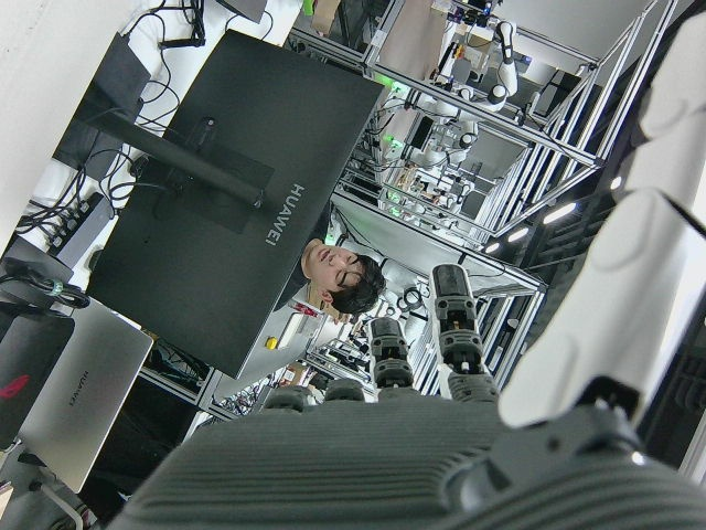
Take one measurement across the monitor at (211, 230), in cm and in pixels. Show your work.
Real size ≈ 52.4 cm
Endpoints: (158, 334), (303, 56)
Size in the image = √((303 − 158)² + (334 − 56)²) = 314 px
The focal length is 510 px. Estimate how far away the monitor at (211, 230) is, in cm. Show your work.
Distance from the camera = focal length × real size / size in the image = 510 × 52.4 / 314 = 85.1 cm
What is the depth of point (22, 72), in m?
0.595
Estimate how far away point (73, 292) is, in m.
0.915
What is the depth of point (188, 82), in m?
1.046
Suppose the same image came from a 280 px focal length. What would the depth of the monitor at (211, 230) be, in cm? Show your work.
Distance from the camera = focal length × real size / size in the image = 280 × 52.4 / 314 = 46.7 cm
